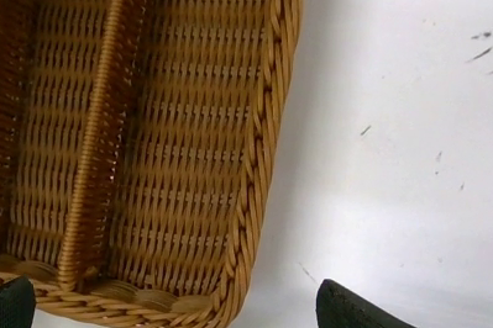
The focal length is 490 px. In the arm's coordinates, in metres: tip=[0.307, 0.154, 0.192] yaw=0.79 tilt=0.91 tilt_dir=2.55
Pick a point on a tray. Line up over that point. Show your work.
Tray: at (67, 130)
Where the gripper would land: (233, 264)
Gap right in the image ~ -0.125 m
Gap up in the image ~ 0.088 m
Image right, in the arm's axes = (cos(yaw), sin(yaw)) = (cos(0.79), sin(0.79)) = (0.704, 0.710)
Image up, in the arm's axes = (-sin(yaw), cos(yaw)) = (-0.710, 0.704)
Move = gap right * image right + gap up * image up = -0.125 * (0.704, 0.710) + 0.088 * (-0.710, 0.704) = (-0.150, -0.027) m
New position = tip + move = (0.307, 0.154) + (-0.150, -0.027) = (0.157, 0.127) m
Length of the move = sqrt((-0.150)**2 + (-0.027)**2) = 0.152 m
Lined up before moving (within 0.02 m)? 0.152 >= 0.02, so no
